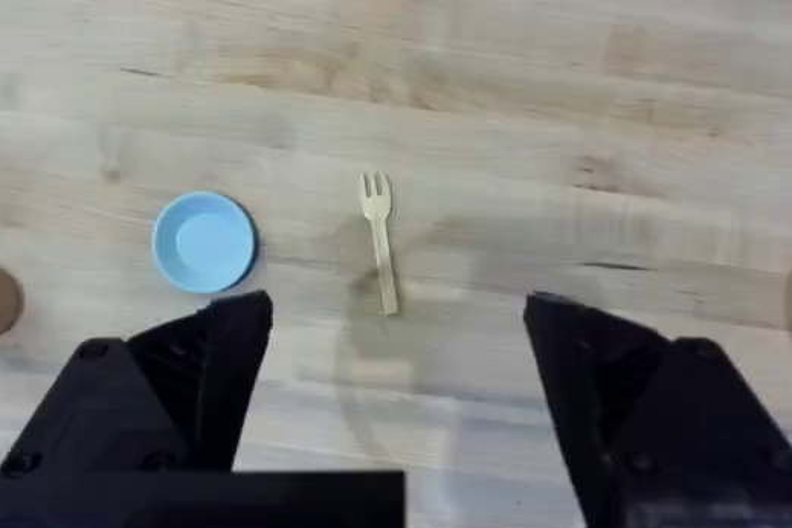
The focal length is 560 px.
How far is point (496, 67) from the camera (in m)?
0.441
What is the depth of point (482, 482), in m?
0.447
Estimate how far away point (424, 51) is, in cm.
44.1
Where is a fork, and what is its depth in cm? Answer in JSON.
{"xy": [382, 241], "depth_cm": 43.8}
